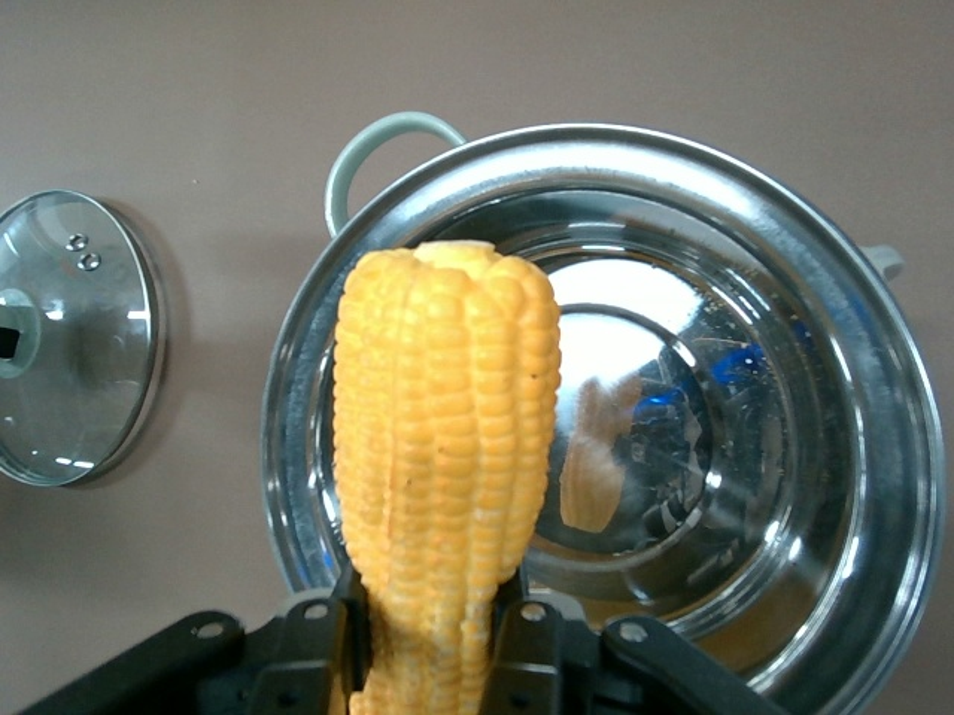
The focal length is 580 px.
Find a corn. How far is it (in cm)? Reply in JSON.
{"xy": [449, 334], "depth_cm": 11.0}
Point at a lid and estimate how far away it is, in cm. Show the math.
Position in the image: (81, 346)
Opposite edges: (81, 195), (81, 477)
Size in the image = 477 - 195 = 282 px
True size ≈ 22.0 cm
Depth = focal length × true size / size in the image = 580 × 22.0 / 282 = 45.2 cm
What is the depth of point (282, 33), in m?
0.416
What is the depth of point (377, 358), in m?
0.112
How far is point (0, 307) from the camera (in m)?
0.452
